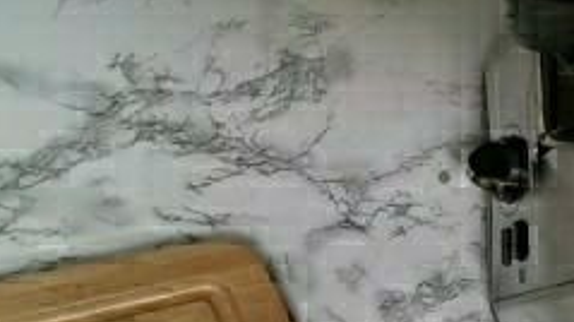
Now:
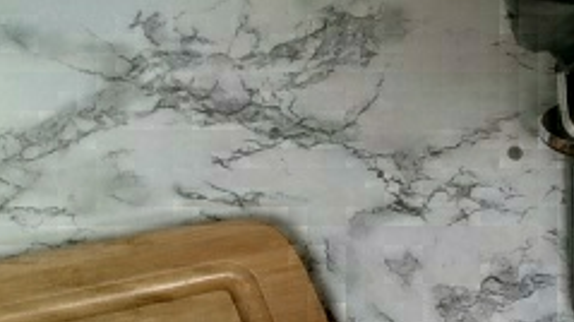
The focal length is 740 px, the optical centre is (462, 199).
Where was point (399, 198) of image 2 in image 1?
[348, 217]
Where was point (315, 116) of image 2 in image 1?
[275, 146]
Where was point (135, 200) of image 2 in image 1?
[120, 222]
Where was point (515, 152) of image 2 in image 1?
[444, 176]
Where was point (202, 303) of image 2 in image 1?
[186, 312]
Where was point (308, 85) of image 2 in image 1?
[268, 119]
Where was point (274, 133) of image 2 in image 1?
[240, 162]
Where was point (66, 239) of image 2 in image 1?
[60, 256]
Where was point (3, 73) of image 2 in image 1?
out of view
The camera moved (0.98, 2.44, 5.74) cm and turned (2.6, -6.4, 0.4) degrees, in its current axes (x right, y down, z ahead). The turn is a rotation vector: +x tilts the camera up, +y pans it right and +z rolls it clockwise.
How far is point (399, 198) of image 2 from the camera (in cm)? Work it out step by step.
Match in image 1: (348, 217)
Lens distortion: small
With the camera's turn undone = (348, 217) rotated by (-2.6, 6.4, -0.4) degrees = (432, 251)
Disparity in y = 251 − 198 = 53 px
Pixels from centre = 251 − 199 = 52 px
Depth = (focal length × move down − pixels from centre × move ahead) / disparity = (740 × 2.44 − 52 × 5.74) / 53 = (1805.6 − 298.48) / 53 = 1507.12 / 53 = 28.4 cm
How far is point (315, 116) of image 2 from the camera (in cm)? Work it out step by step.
Match in image 1: (275, 146)
Lens distortion: small
With the camera's turn undone = (275, 146) rotated by (-2.6, 6.4, -0.4) degrees = (361, 181)
Disparity in y = 181 − 116 = 65 px
Pixels from centre = 181 − 199 = -18 px
Depth = (focal length × move down − pixels from centre × move ahead) / disparity = (740 × 2.44 − (-18) × 5.74) / 65 = (1805.6 − (-103.32)) / 65 = 1908.92 / 65 = 29.4 cm
